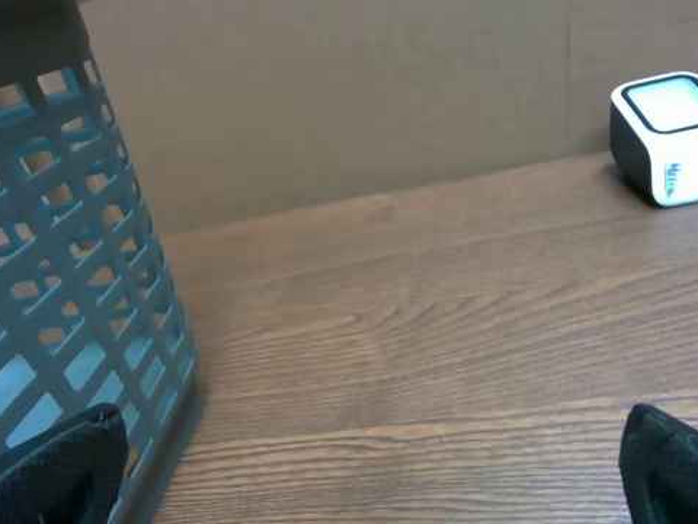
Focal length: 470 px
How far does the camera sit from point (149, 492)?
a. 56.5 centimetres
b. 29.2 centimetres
b. 29.2 centimetres
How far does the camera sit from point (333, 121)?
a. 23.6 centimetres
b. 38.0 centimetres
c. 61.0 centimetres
c. 61.0 centimetres
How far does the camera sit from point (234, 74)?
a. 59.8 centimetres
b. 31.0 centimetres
a. 59.8 centimetres
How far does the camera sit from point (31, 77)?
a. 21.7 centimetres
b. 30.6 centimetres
a. 21.7 centimetres
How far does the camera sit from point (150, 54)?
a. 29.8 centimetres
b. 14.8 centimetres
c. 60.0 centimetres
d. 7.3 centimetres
c. 60.0 centimetres
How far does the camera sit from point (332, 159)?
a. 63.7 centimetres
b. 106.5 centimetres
a. 63.7 centimetres
